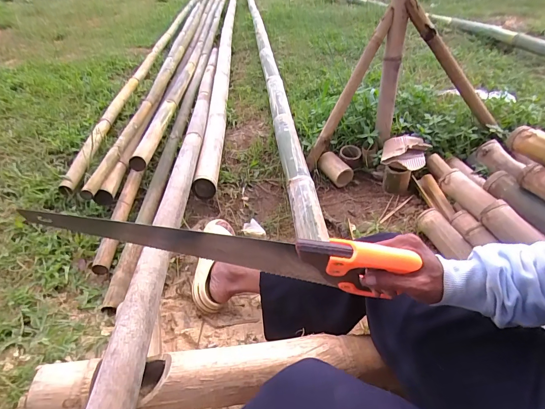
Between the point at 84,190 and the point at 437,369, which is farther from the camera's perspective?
the point at 84,190

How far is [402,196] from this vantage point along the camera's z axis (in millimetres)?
1093

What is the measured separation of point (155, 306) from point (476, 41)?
2102 mm

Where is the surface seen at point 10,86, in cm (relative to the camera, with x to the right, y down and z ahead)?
(-135.5, -61.0, 169.8)

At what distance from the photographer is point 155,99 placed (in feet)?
4.882

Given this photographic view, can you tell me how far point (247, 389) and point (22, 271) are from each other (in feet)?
2.463

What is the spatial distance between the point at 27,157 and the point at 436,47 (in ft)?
4.898

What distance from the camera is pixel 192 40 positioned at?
7.647 feet

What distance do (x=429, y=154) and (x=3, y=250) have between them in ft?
4.480

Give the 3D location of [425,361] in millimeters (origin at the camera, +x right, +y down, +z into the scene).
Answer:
(214, 220, 459)

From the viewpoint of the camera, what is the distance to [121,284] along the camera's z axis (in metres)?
0.803

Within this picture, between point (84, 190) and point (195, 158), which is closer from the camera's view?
point (84, 190)

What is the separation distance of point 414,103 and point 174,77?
4.123ft

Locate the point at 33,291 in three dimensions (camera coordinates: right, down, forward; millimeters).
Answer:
(-610, 221, 835)

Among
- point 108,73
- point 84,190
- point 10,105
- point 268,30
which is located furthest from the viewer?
point 268,30

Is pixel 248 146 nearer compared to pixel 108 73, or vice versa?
pixel 248 146

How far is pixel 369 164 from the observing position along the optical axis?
44.92 inches

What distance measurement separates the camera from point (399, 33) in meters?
0.982

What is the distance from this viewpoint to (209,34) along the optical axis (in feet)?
7.888

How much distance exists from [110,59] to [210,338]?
194.6 centimetres

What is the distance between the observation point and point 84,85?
163.9 centimetres

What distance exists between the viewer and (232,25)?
256.6 cm

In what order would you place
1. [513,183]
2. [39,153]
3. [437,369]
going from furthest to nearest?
[39,153] → [513,183] → [437,369]
